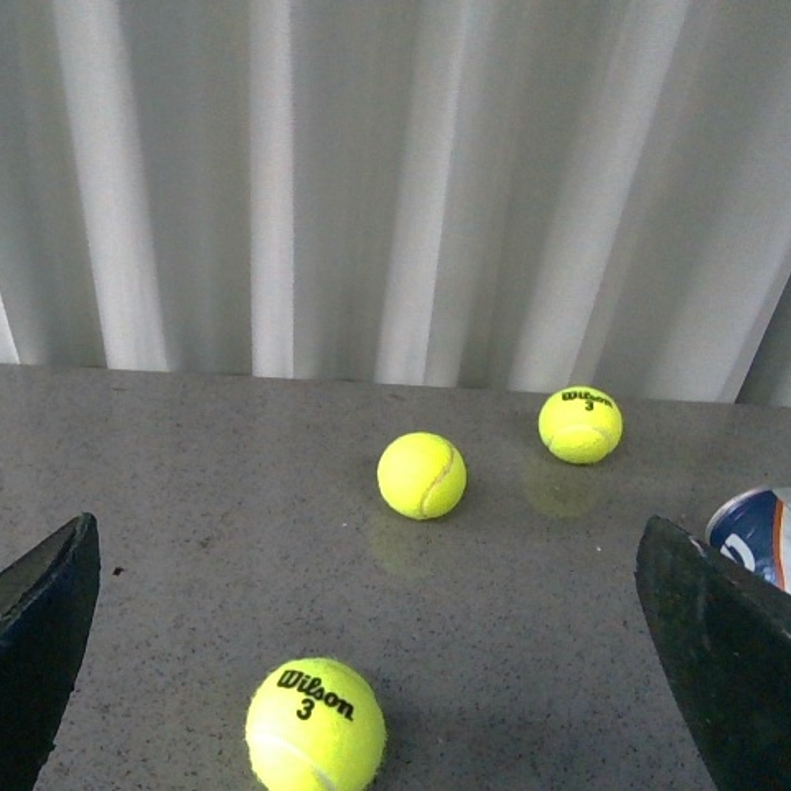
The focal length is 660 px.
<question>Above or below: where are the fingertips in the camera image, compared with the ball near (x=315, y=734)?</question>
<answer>In the camera image, the fingertips are above the ball near (x=315, y=734).</answer>
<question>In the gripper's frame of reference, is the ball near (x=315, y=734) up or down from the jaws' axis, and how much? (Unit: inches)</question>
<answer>Move 8 inches down.</answer>
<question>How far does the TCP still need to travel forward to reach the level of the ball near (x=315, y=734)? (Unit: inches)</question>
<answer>The ball near (x=315, y=734): 4 inches.</answer>
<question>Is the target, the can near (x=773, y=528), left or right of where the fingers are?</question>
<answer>I'd say right.</answer>
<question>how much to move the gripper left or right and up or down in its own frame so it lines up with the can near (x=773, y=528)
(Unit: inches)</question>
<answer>Move the gripper 10 inches right and 7 inches down.</answer>
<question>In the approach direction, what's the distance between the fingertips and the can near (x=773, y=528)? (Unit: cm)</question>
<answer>Close to 20 centimeters.</answer>
